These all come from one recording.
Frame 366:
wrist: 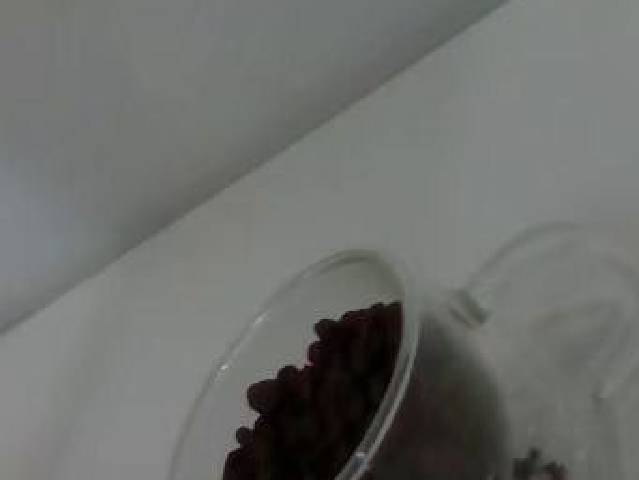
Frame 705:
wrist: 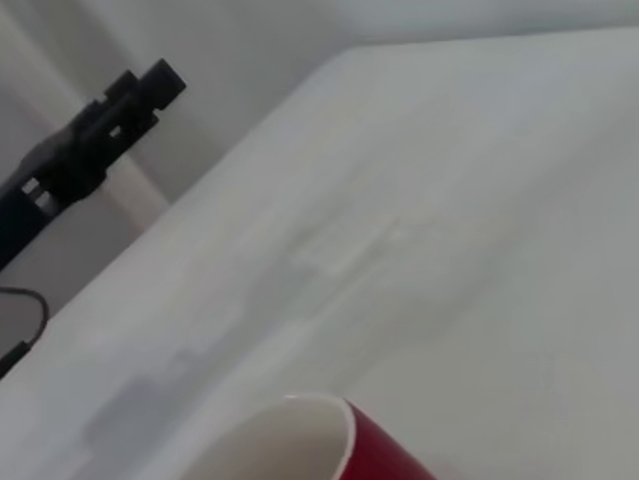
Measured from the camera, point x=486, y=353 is 45 centimetres away.
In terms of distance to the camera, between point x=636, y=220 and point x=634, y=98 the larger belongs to point x=634, y=98.
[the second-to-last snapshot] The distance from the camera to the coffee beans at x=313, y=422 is 26 centimetres.
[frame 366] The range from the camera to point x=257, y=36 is 53 centimetres.
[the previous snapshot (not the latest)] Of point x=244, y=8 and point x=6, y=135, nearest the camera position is point x=244, y=8.
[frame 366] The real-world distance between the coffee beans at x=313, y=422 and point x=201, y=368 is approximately 22 centimetres.
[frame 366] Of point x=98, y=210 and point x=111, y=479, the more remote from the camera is point x=98, y=210.
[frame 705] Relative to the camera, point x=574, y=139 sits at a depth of 55 centimetres.
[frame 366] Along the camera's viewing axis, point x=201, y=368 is 47 centimetres out.
